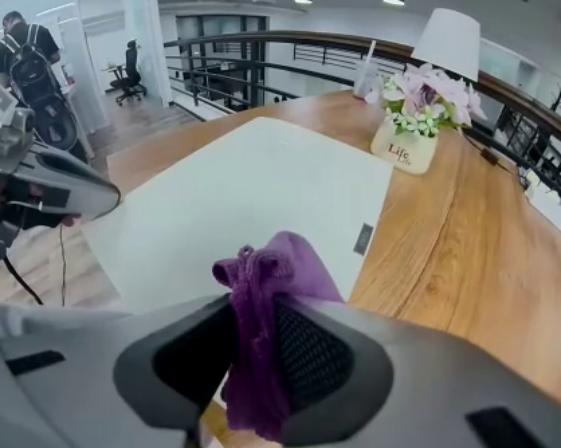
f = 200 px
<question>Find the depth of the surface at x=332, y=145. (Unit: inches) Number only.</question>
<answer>11.1</answer>
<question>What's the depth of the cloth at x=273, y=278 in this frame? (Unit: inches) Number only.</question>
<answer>4.3</answer>
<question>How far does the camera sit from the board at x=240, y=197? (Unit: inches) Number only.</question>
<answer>8.0</answer>
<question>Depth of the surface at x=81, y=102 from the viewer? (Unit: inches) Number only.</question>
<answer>66.0</answer>
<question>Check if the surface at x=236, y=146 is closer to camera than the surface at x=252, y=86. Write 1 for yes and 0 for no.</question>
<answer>1</answer>
